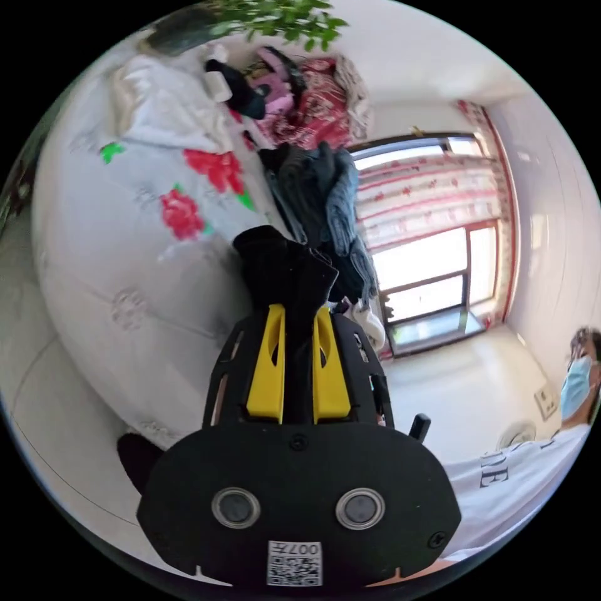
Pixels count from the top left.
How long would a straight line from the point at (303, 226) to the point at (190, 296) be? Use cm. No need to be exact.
~54 cm.
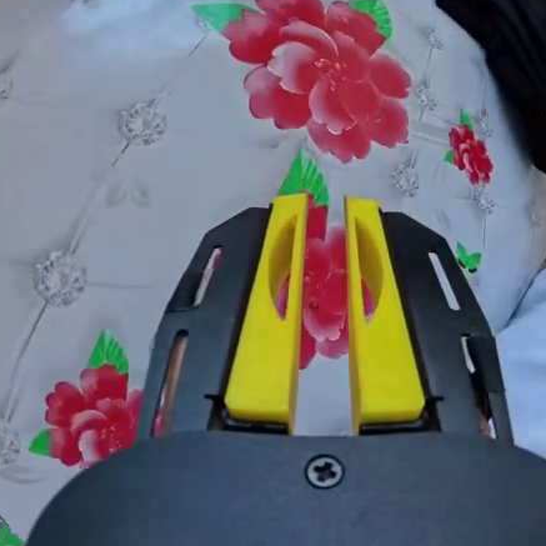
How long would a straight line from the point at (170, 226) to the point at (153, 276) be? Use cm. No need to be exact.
~4 cm.
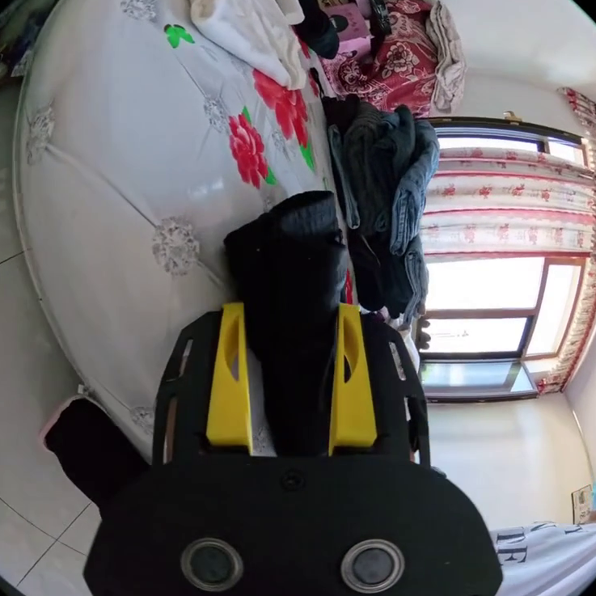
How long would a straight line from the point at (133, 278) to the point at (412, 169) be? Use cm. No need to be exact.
~57 cm.
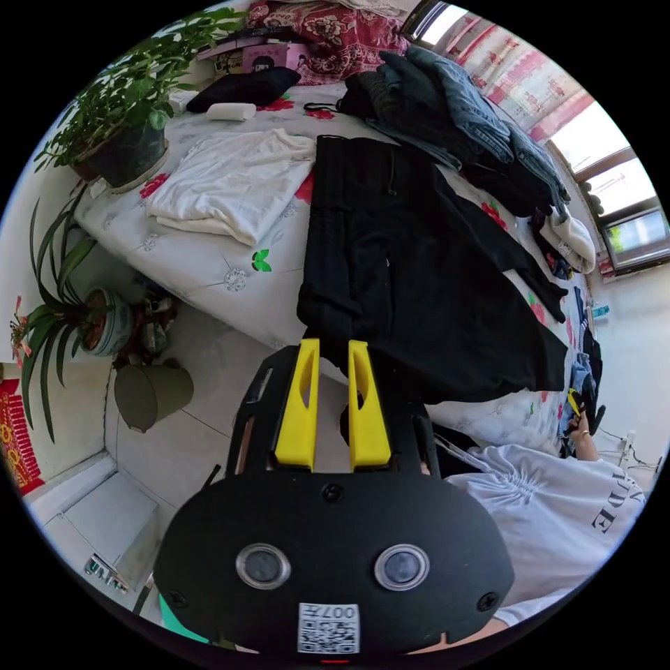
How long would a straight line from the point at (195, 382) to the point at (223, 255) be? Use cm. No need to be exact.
~97 cm.
